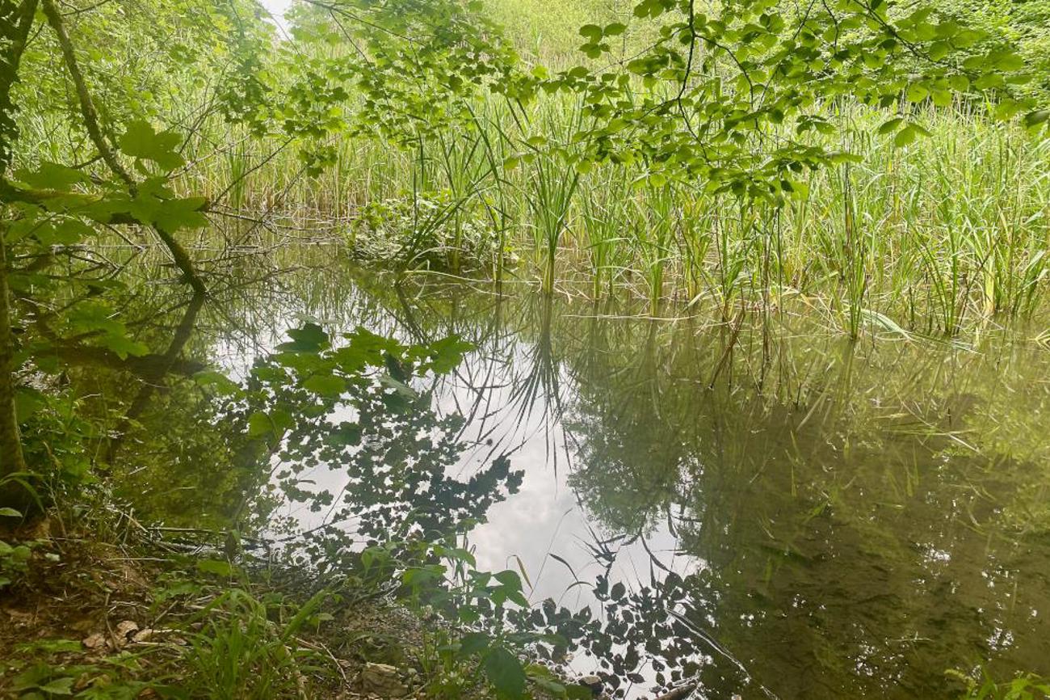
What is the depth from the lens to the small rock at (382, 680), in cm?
98.3
